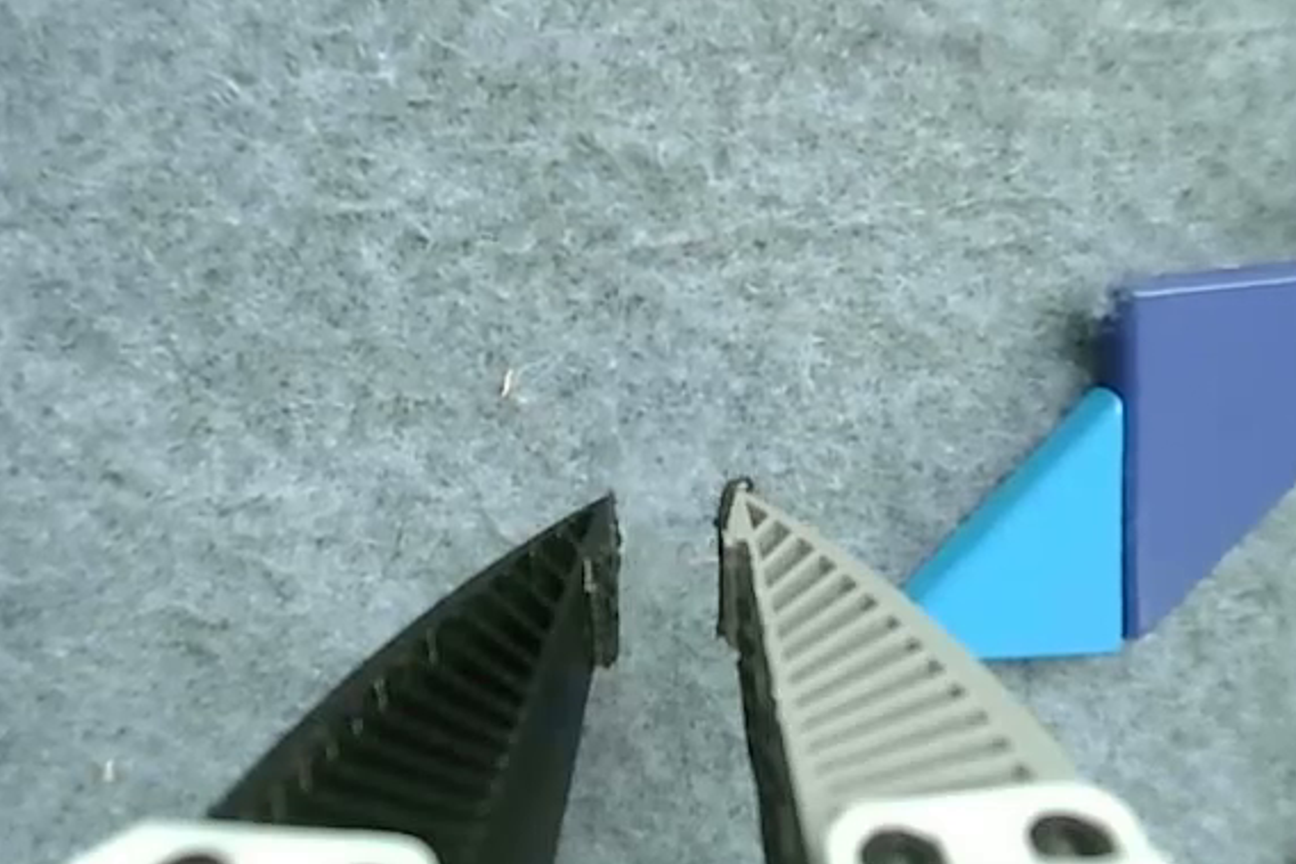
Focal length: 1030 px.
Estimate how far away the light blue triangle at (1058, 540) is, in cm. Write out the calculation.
True span: about 2.1 cm
Edge pixels: (1001, 486), (1121, 601)
Span in the image = sqrt((1121 - 1001)^2 + (601 - 486)^2) = 166 px
Depth = focal length * true span / span in the image = 1030 * 2.1 / 166 = 13.0 cm
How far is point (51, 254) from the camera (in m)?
0.137
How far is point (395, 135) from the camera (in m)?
0.133
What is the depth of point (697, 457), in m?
0.139
